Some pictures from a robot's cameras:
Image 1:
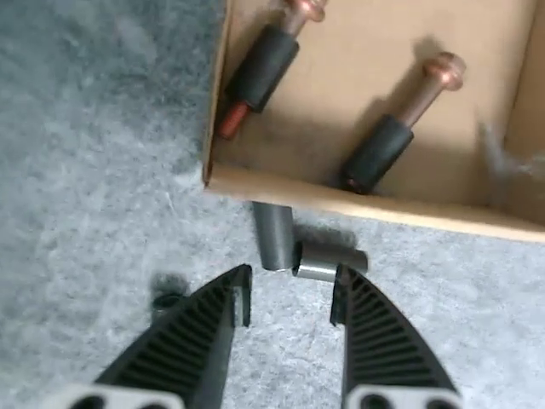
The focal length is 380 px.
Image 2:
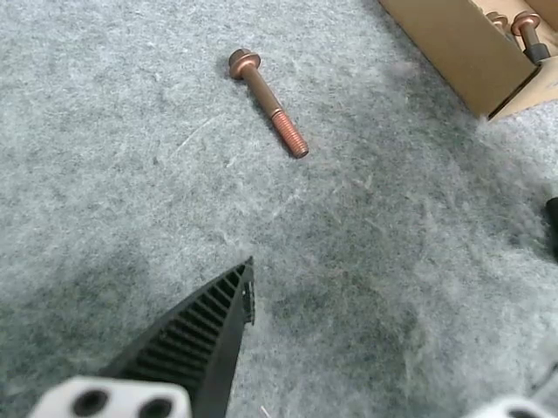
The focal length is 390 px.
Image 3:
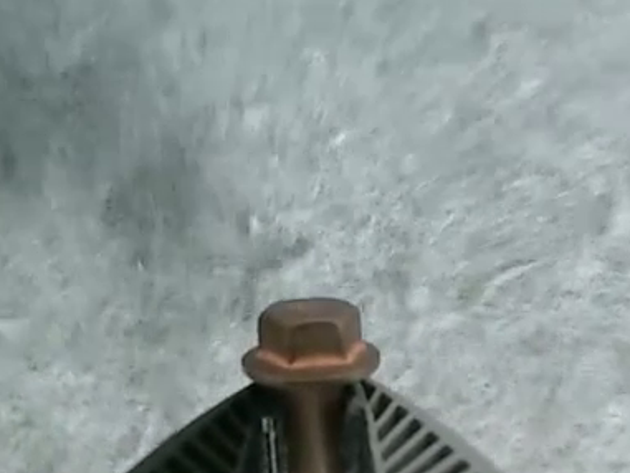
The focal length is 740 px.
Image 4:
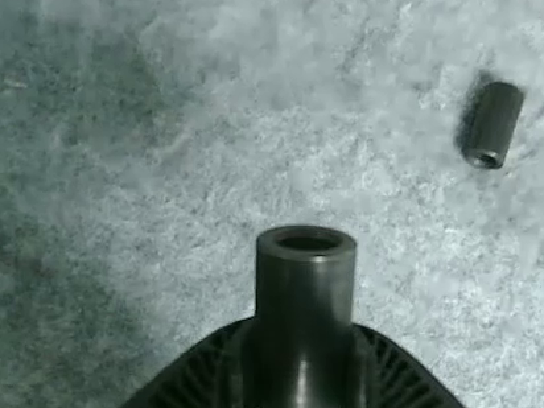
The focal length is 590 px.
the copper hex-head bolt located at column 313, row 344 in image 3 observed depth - 11.7 centimetres.
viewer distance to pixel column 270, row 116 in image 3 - 17.9 centimetres.
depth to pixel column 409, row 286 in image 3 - 18.1 centimetres.
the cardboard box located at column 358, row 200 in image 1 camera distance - 15.0 centimetres.
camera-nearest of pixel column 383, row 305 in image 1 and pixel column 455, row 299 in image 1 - Pixel column 383, row 305 in image 1.
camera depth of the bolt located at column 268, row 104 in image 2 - 23.2 centimetres.
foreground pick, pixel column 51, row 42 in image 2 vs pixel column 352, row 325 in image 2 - Pixel column 352, row 325 in image 2.
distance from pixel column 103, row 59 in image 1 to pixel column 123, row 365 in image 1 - 13.9 centimetres.
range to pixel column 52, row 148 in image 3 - 17.6 centimetres.
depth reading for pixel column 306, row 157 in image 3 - 18.0 centimetres.
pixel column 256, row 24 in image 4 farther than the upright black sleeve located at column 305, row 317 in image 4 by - 13.0 centimetres.
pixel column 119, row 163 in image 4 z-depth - 21.6 centimetres.
